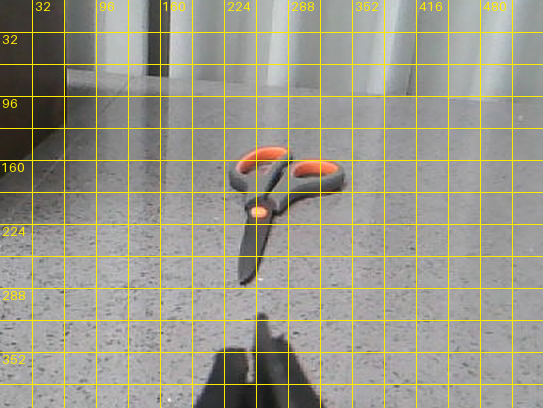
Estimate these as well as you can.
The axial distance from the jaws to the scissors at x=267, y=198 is 33.2 cm.
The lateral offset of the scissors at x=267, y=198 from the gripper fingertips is 0.9 cm right.
